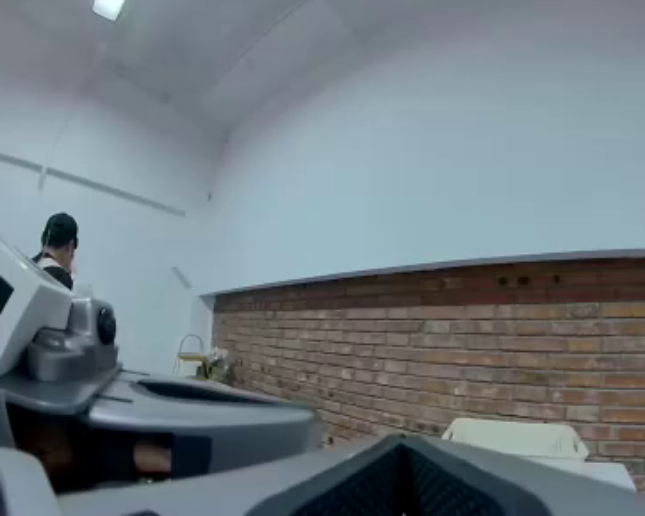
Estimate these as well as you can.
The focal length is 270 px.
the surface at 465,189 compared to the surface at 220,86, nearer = The surface at 465,189
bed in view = 0
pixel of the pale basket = 517,436
